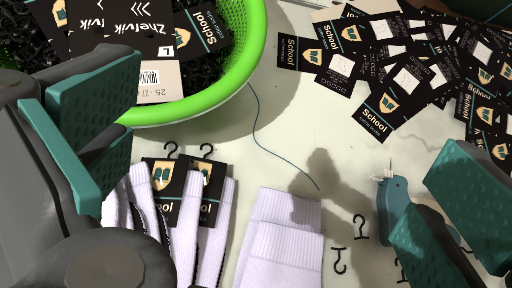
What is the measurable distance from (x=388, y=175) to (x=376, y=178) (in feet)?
0.073

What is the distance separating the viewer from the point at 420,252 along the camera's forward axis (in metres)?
0.119

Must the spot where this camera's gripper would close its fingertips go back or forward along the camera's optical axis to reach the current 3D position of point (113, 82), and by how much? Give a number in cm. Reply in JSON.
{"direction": "back", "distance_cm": 3.2}

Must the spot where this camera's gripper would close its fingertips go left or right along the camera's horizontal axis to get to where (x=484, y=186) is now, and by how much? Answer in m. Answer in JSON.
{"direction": "right", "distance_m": 0.059}

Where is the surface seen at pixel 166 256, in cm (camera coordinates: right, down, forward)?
(-1.1, 1.4, 4.2)

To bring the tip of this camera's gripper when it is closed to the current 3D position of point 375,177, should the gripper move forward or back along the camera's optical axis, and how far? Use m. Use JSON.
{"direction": "forward", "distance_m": 0.253}

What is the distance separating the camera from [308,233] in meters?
0.353

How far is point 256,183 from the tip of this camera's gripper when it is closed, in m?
0.243

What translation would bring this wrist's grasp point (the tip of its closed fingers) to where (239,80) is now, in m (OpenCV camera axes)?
(-0.023, -0.059, 0.156)

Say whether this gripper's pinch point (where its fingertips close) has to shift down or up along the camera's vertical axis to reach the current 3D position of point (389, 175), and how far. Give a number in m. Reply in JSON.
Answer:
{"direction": "down", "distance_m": 0.030}

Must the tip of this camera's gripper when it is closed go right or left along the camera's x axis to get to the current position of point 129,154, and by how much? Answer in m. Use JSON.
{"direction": "left", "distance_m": 0.058}

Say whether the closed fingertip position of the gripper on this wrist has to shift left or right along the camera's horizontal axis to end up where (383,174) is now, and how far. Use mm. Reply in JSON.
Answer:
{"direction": "right", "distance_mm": 132}

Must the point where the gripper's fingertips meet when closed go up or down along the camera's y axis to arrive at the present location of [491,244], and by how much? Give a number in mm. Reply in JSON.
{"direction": "down", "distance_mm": 23}

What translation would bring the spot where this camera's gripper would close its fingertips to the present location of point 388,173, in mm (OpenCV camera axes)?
(136, 28, 234)

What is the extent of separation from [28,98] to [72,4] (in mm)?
296

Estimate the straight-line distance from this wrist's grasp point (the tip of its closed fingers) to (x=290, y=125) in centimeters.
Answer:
27.3

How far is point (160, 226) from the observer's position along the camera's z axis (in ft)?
0.973

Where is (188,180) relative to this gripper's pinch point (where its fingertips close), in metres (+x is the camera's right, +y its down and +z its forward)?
(-0.075, 0.031, 0.196)

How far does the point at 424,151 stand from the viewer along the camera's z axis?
429mm
